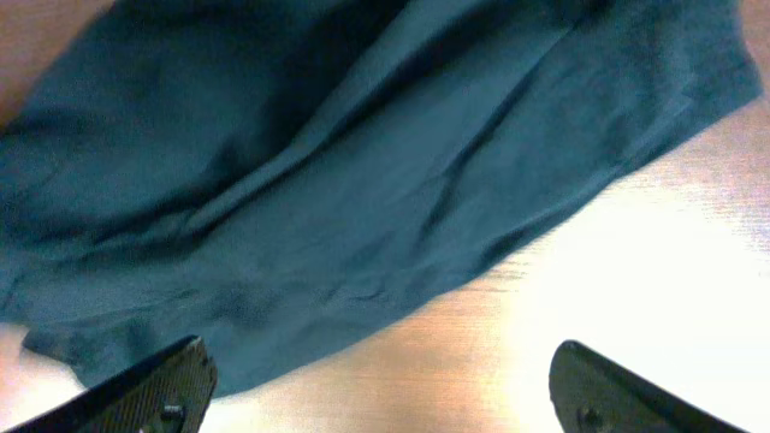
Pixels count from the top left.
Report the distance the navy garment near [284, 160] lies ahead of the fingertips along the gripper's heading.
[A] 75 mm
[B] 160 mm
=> [B] 160 mm
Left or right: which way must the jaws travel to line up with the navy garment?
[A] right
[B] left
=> [B] left
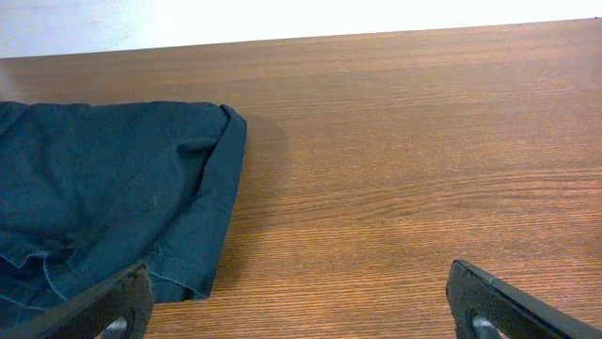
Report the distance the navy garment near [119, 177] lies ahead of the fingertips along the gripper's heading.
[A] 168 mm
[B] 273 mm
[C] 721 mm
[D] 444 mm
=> [A] 168 mm
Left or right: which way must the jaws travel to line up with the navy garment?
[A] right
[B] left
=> [B] left
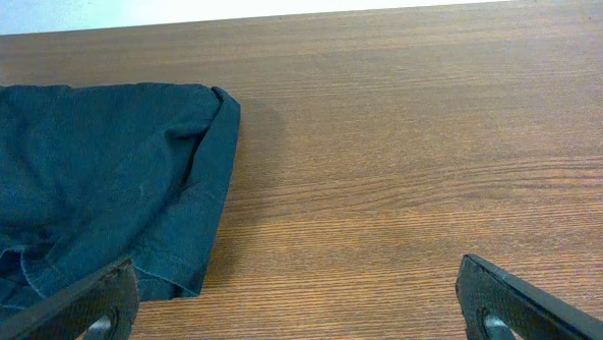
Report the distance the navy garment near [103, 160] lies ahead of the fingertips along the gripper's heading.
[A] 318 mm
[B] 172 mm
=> [B] 172 mm
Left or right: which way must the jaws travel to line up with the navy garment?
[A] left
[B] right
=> [A] left
